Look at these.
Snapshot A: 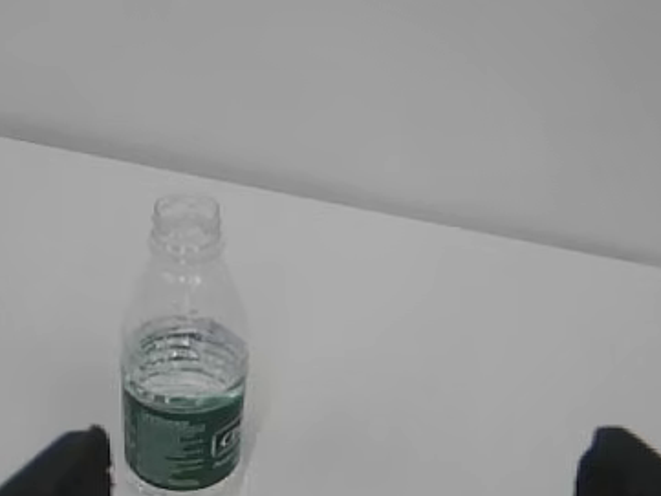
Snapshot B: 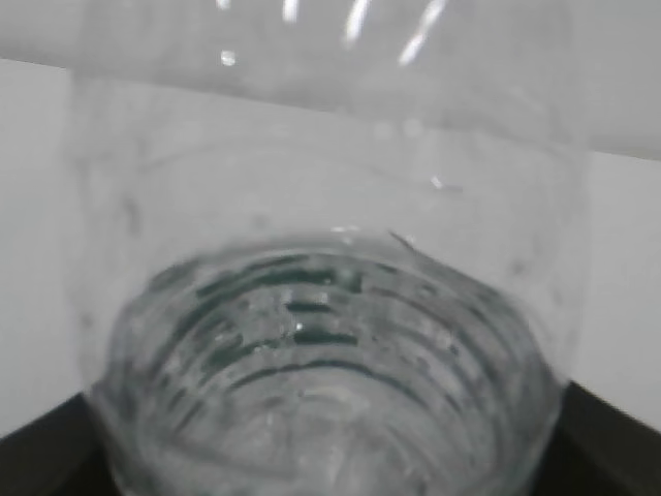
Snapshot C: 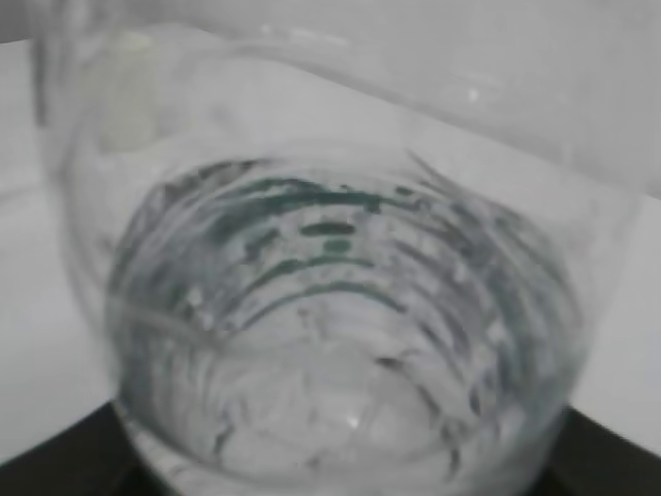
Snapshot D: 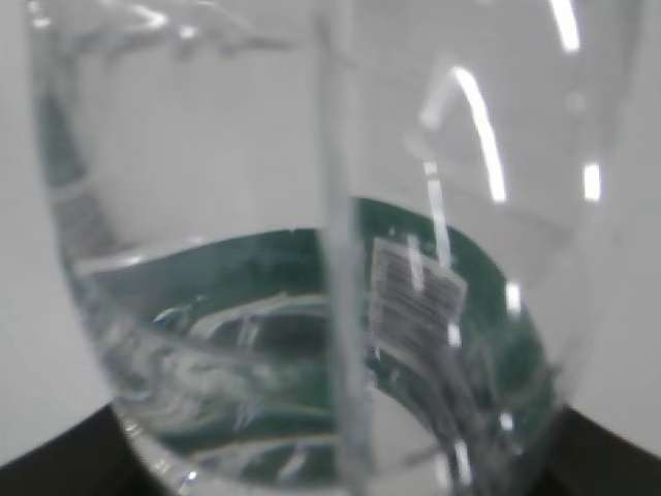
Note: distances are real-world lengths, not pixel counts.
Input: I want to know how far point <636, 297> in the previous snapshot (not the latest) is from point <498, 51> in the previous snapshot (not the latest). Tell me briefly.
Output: 27.2 cm
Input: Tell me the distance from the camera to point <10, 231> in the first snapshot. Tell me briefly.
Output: Roughly 63.9 cm from the viewpoint.
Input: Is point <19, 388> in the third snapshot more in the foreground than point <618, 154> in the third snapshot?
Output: yep
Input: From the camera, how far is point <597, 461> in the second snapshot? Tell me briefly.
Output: 6.6 cm or so.
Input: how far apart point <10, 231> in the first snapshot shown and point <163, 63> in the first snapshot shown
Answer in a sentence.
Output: I get 16.9 cm.
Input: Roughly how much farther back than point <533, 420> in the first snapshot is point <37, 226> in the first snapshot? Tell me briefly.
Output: Estimated 9.8 cm.
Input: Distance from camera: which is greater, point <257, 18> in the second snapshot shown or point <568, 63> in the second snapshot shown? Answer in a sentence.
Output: It would be point <257, 18> in the second snapshot shown.
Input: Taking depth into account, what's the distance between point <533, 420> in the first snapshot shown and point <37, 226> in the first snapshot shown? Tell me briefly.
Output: Around 36.9 cm.
